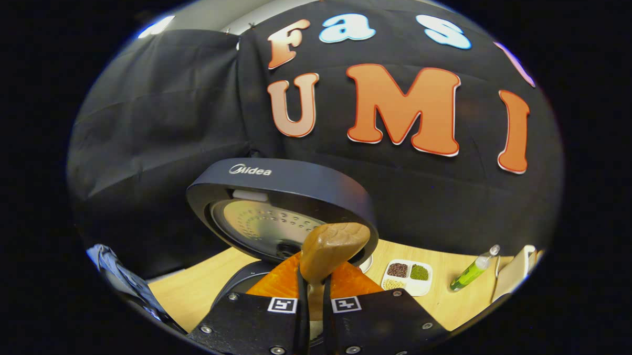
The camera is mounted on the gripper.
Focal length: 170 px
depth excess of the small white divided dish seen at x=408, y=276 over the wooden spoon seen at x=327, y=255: 26.8 cm
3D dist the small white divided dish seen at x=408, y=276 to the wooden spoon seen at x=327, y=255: 47.1 cm
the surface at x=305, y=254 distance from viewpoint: 9.3 cm
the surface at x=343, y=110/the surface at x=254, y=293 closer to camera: the surface at x=254, y=293
